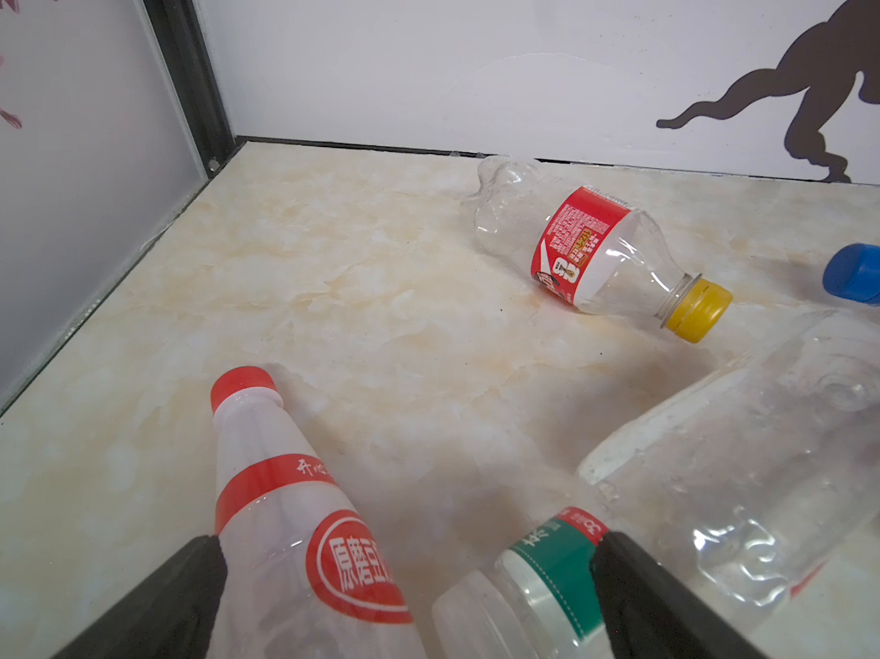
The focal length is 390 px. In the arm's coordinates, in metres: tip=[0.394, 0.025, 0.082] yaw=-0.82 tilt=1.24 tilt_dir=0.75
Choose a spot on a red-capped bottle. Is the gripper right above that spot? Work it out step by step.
Red-capped bottle: pixel (287, 547)
Where the gripper would land: (403, 591)
Error right in the image: about -0.034 m
Error up in the image: about 0.009 m
Image right, in the arm's axes = (cos(yaw), sin(yaw)) = (cos(-0.82), sin(-0.82)) = (0.682, -0.731)
Image up, in the arm's axes = (-sin(yaw), cos(yaw)) = (0.731, 0.682)
Move = error right * image right + error up * image up = -0.034 * (0.682, -0.731) + 0.009 * (0.731, 0.682) = (-0.017, 0.031) m
Goal = tip + move = (0.394, 0.025) + (-0.017, 0.031) = (0.377, 0.056) m
Distance to move = sqrt((-0.017)^2 + 0.031^2) = 0.035 m
Lined up (within 0.02 m)? 0.035 >= 0.02, so no
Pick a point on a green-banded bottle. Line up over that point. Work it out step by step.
Green-banded bottle: pixel (543, 583)
Where the gripper would land: (403, 591)
Error right in the image: about 0.040 m
Error up in the image: about 0.000 m
Image right, in the arm's axes = (cos(yaw), sin(yaw)) = (cos(-0.82), sin(-0.82)) = (0.682, -0.731)
Image up, in the arm's axes = (-sin(yaw), cos(yaw)) = (0.731, 0.682)
Move = error right * image right + error up * image up = 0.040 * (0.682, -0.731) + 0.000 * (0.731, 0.682) = (0.027, -0.029) m
Goal = tip + move = (0.394, 0.025) + (0.027, -0.029) = (0.421, -0.004) m
Distance to move = sqrt(0.027^2 + (-0.029)^2) = 0.040 m
Lined up before the move (within 0.02 m)? 0.040 >= 0.02, so no
